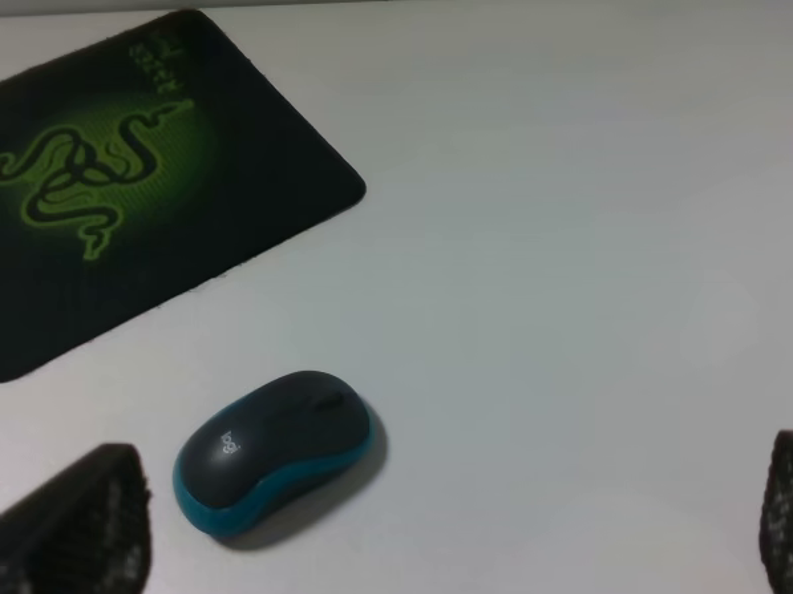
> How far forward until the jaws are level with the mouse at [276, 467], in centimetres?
21.1 centimetres
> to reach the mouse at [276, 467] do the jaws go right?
No
